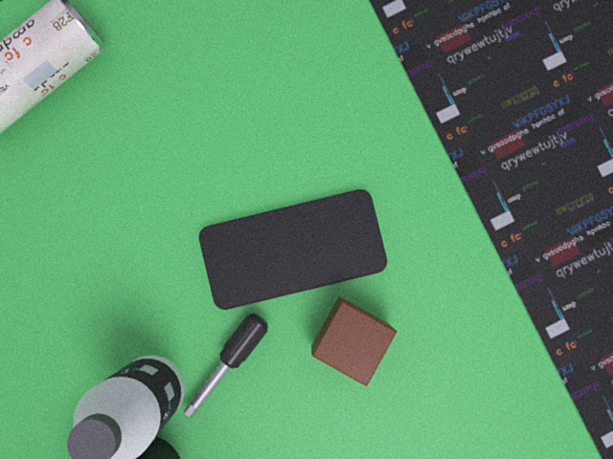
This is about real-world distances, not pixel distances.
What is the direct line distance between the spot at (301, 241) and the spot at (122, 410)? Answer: about 7.8in
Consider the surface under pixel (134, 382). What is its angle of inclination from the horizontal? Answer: about 89 deg
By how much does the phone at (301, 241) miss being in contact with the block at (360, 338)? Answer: about 0.5in
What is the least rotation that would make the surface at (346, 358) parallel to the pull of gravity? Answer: about 90 deg
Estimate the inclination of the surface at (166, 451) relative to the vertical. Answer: about 4 deg
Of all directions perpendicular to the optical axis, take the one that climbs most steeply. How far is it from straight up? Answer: about 88 deg
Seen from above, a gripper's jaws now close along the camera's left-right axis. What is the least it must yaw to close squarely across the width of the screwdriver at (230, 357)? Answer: about 39 deg
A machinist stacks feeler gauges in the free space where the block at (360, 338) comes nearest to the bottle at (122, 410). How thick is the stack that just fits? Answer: about 4.5in
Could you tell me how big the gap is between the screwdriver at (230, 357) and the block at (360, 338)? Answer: about 1.5in
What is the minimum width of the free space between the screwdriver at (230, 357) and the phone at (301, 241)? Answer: about 0.3in
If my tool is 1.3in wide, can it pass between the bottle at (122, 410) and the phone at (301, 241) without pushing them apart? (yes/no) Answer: yes
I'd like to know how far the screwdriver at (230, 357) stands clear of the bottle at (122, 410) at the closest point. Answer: about 0.2in
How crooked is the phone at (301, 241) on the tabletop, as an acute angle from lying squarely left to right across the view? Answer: about 14 deg
